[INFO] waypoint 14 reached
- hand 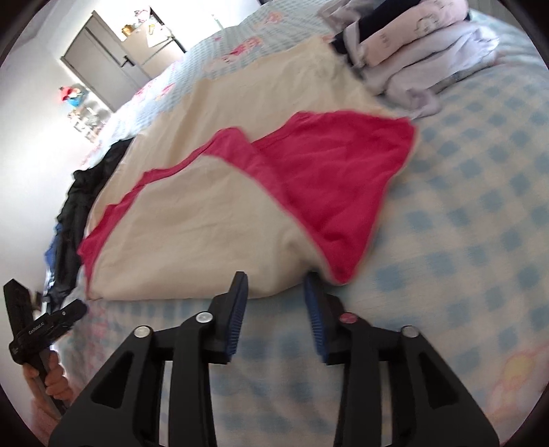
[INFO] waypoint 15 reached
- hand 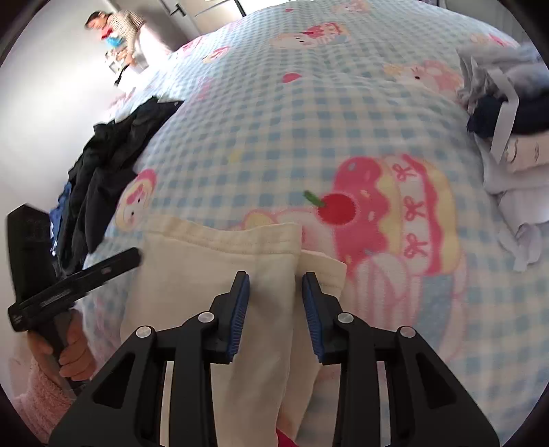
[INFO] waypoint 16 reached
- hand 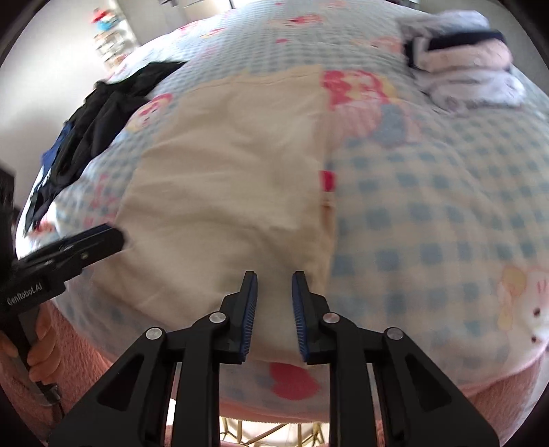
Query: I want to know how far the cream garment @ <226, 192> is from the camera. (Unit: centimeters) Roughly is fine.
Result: 14 cm
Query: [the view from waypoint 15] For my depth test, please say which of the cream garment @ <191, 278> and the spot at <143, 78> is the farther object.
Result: The spot at <143, 78>
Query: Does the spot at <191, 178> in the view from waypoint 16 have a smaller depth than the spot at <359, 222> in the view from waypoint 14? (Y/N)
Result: N
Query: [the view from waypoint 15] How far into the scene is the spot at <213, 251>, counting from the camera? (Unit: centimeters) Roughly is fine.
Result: 14 cm
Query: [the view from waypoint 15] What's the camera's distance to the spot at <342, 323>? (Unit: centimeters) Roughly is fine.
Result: 7 cm
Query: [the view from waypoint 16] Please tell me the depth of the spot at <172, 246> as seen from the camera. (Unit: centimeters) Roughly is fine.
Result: 14 cm
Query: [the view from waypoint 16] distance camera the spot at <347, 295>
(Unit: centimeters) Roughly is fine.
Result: 12 cm
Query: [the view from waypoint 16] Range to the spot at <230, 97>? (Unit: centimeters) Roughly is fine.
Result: 19 cm
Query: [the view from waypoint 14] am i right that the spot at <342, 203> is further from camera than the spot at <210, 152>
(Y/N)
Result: N
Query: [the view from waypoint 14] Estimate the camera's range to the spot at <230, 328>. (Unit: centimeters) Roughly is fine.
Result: 7 cm
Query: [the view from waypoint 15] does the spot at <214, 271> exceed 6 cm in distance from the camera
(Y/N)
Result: Y
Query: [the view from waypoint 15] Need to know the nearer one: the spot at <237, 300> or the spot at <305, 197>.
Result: The spot at <237, 300>
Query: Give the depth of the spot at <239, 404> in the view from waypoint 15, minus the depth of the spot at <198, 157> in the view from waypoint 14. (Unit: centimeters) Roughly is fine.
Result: -14 cm
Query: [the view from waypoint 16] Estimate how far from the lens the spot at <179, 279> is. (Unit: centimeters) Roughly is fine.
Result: 13 cm
